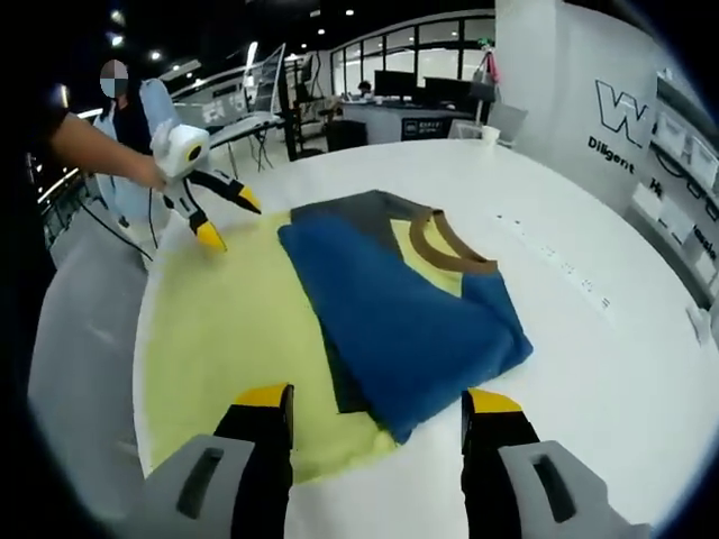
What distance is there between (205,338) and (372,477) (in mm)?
208

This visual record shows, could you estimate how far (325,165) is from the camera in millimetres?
523

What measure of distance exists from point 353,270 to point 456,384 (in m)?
0.15

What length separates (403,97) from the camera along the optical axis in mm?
2154

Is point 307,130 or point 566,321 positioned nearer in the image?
point 566,321

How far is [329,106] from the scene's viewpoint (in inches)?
147.67

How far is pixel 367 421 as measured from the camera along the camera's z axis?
0.15 metres

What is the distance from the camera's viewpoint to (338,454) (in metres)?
0.14

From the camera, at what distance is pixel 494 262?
24.9cm

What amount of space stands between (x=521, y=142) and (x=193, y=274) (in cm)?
266.2

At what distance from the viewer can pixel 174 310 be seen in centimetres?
22.5

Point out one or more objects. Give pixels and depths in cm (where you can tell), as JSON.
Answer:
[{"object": "folded T-shirt", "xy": [392, 303], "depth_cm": 21.9}, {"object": "yellow-green template mat", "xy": [219, 337], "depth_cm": 20.3}, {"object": "large round white table", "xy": [606, 371]}, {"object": "person", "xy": [118, 112]}]

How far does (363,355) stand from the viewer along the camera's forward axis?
18.1cm

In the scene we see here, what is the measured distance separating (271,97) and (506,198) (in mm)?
663

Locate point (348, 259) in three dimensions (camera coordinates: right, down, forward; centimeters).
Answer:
(-2.8, -2.4, 26.4)

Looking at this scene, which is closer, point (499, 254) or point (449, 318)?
point (449, 318)

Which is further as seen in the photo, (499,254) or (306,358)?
(499,254)

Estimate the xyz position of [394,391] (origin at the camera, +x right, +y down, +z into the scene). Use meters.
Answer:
(0.015, 0.077, 0.153)
